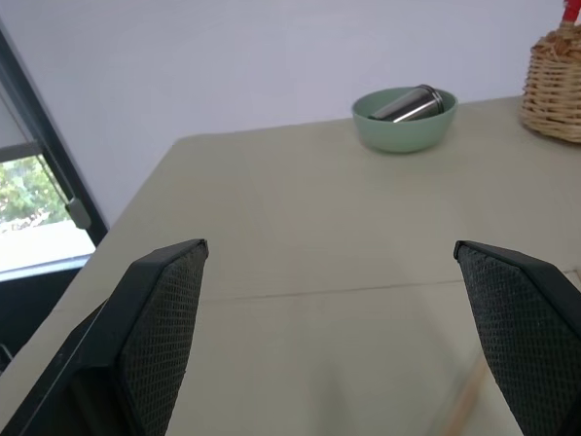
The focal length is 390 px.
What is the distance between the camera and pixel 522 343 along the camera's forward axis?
0.239ft

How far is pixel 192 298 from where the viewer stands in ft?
0.297

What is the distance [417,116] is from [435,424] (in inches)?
15.52

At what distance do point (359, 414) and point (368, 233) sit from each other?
184mm

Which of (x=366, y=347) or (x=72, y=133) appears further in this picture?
(x=72, y=133)

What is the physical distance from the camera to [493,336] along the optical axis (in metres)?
0.084

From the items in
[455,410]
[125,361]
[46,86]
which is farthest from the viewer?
[46,86]

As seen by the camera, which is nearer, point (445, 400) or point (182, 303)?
point (182, 303)

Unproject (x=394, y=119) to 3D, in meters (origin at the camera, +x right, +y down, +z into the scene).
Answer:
(0.137, -0.130, 0.508)

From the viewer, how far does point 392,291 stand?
299 mm

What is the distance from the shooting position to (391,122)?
46.6 centimetres

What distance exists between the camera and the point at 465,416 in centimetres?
20.7

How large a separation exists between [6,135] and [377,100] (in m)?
0.836

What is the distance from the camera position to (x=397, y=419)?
0.697 feet

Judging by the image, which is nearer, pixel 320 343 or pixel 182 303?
pixel 182 303

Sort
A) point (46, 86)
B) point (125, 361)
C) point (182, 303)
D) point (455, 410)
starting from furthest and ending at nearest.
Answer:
point (46, 86) → point (455, 410) → point (182, 303) → point (125, 361)

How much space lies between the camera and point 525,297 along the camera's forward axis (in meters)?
0.072

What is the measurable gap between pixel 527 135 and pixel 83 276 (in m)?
0.553

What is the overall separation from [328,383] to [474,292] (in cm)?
17.0

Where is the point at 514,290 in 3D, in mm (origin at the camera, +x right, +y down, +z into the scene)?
(45, 15, 76)

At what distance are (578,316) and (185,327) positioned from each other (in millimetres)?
74

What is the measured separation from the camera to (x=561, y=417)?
0.062 m

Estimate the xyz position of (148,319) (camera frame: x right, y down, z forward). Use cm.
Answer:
(-2.4, 1.8, 6.6)
